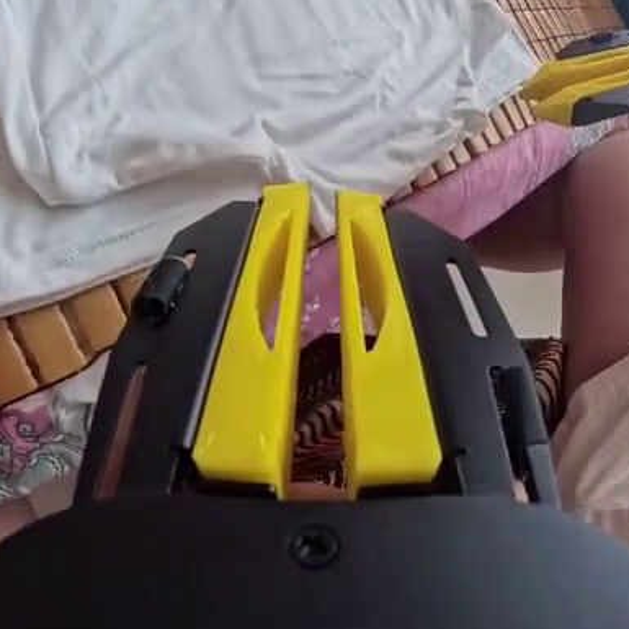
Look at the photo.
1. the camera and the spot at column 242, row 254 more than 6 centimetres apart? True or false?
true
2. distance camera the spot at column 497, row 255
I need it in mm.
653 millimetres
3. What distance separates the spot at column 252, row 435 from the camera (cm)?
7.2 centimetres
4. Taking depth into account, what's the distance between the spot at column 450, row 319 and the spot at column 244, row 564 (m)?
0.055 metres
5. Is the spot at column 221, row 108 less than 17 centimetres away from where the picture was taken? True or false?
false
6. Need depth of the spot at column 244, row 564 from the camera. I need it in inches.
2.1 inches
